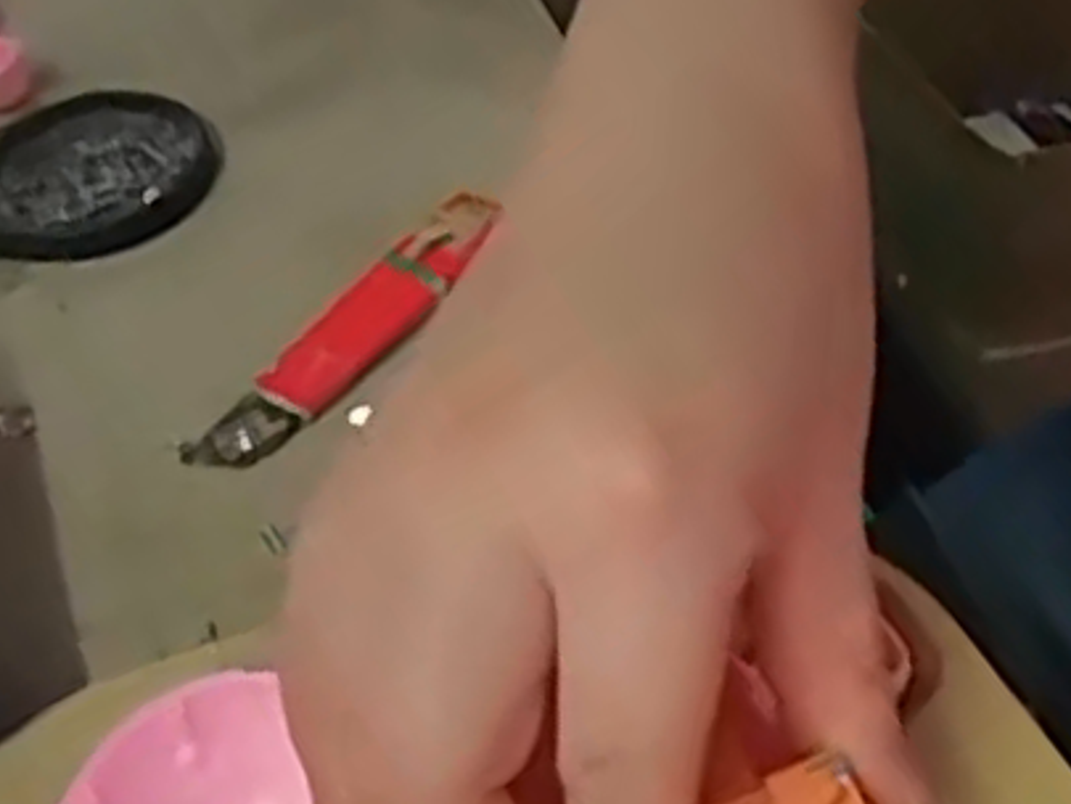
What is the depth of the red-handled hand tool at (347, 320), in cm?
39.6
